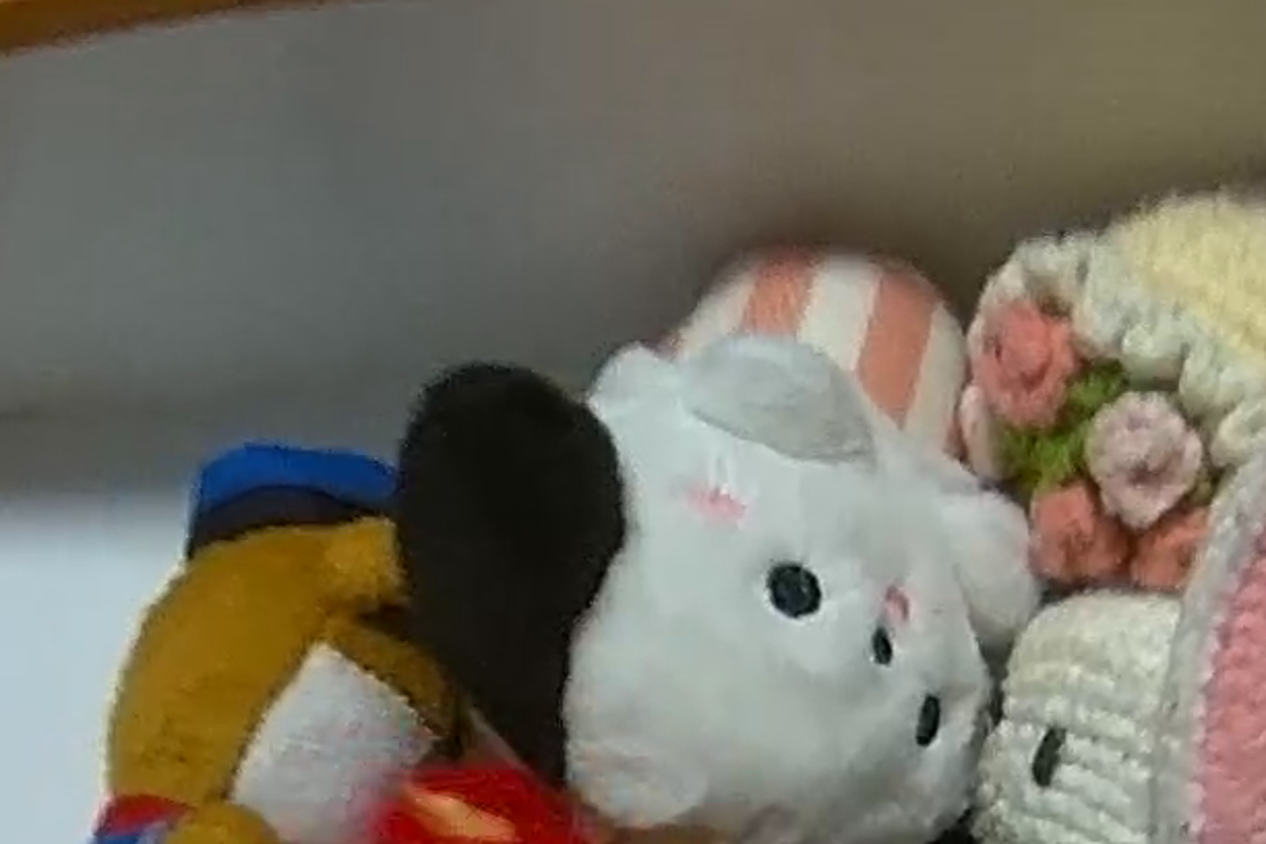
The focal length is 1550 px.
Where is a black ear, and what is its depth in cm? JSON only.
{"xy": [507, 464], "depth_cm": 19.7}
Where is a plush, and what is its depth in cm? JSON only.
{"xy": [1184, 754], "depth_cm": 17.4}
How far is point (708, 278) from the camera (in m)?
0.264
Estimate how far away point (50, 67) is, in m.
0.243
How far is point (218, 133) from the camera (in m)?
0.255
